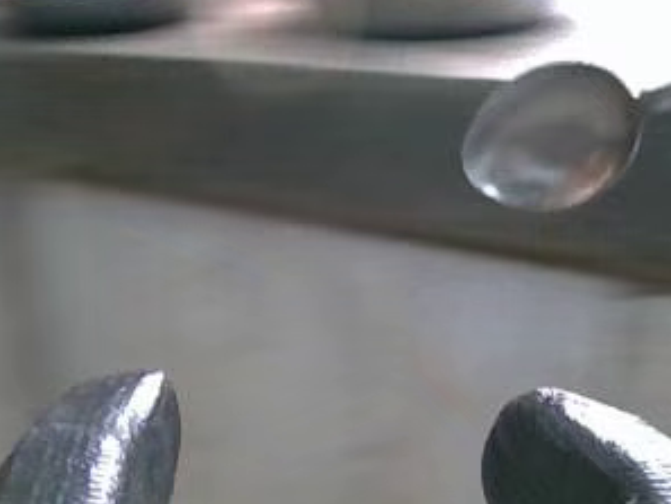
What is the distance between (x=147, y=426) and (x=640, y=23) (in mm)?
530

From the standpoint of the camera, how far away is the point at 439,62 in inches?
18.27

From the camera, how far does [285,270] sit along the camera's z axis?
55.6 centimetres

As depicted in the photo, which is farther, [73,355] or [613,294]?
[73,355]

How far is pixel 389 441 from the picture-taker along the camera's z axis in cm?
56.8

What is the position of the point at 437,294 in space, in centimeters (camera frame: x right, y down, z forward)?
(5.5, 2.4, 51.1)

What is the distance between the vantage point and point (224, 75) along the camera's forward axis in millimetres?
501

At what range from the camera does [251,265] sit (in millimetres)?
567

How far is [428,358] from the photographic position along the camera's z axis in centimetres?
53.0

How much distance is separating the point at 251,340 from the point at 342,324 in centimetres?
7.2

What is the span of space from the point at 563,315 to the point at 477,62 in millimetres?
134

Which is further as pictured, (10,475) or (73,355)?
(73,355)

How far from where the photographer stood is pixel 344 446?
58.9 cm

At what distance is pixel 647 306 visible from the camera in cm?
45.0

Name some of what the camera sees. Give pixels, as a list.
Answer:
- spoon (552,134)

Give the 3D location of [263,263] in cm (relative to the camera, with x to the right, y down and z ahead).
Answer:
(-4.4, 0.8, 56.1)

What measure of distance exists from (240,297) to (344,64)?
0.178 metres
